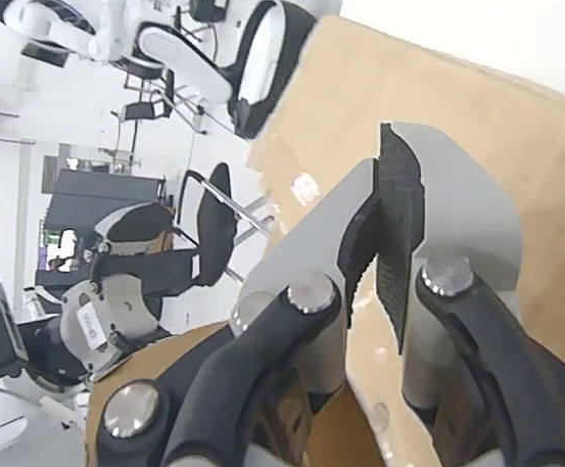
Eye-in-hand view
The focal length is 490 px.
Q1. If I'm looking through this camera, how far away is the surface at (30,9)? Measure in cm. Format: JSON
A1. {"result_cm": 188.2}

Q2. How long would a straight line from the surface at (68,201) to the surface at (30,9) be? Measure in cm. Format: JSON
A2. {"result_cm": 323.3}

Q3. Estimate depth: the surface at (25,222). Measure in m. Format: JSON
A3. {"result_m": 6.650}

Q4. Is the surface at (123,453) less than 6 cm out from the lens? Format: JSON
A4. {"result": false}

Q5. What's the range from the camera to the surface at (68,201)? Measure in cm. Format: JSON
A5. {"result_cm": 491.1}

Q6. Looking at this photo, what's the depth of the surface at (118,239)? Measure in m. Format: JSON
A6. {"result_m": 0.433}

